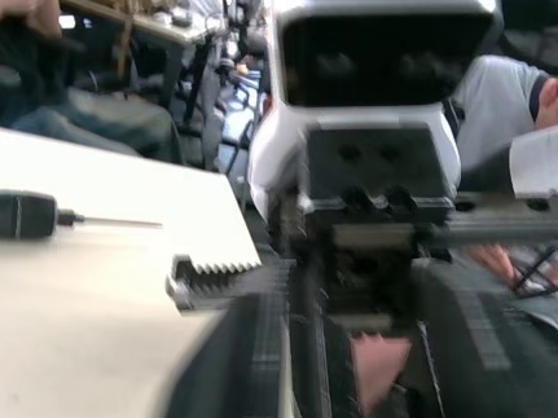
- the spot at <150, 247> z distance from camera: 49.1 centimeters
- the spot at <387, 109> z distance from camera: 12.9 centimeters
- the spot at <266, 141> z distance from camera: 14.9 centimeters
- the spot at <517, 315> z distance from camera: 7.3 centimeters
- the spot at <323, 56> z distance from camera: 11.1 centimeters
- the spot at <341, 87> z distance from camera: 12.1 centimeters
